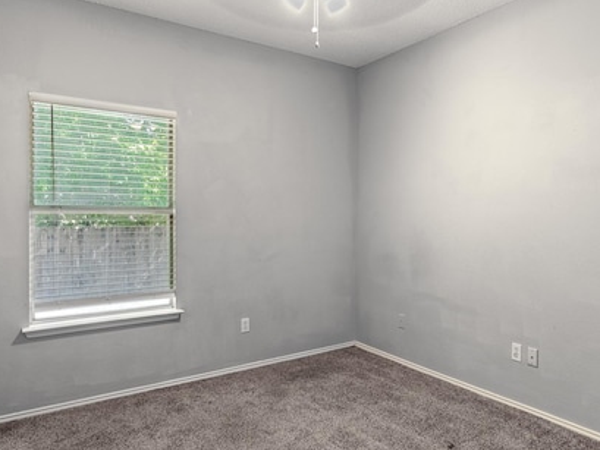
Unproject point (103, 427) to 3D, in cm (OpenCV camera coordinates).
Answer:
(-113, 119, 286)

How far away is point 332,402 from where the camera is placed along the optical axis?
3.09 meters

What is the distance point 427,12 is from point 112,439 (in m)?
3.27

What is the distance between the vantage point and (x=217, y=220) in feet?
12.2

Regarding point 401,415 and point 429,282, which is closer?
point 401,415

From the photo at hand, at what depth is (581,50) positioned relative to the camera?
256 centimetres

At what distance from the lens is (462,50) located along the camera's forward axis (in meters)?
3.32

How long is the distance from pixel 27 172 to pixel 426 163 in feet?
8.82

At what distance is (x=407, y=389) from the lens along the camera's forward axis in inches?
129

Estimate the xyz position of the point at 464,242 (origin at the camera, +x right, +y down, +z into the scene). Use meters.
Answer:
(1.19, 0.13, 3.30)

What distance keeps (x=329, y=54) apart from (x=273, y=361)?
2636mm

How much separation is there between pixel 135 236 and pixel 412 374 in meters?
2.30

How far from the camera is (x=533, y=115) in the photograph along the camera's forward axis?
9.25 ft

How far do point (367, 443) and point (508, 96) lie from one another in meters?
2.31

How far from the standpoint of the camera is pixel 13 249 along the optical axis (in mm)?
3064

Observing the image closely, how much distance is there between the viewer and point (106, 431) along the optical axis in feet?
9.18

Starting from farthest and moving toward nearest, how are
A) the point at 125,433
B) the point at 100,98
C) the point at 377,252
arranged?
the point at 377,252, the point at 100,98, the point at 125,433

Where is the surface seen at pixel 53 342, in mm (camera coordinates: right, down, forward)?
(-1539, 750, 3162)

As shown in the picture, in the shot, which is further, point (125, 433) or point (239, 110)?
point (239, 110)

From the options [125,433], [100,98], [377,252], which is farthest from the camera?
[377,252]

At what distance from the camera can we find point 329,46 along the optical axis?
12.7ft

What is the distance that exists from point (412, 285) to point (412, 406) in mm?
1076

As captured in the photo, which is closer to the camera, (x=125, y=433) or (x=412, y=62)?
(x=125, y=433)
